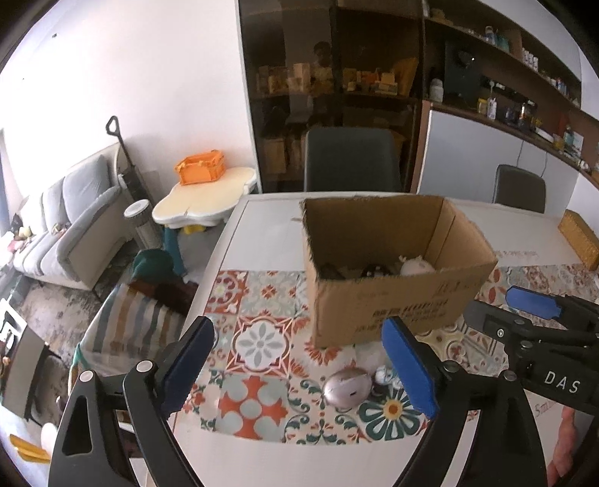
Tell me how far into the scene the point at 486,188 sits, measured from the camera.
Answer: 974 millimetres
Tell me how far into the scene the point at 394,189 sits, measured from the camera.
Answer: 894 millimetres
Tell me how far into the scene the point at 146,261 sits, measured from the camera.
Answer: 372 millimetres
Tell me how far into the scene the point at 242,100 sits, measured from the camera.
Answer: 1238 millimetres
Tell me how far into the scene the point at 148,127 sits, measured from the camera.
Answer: 1308 millimetres
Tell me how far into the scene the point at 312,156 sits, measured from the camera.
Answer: 856 millimetres
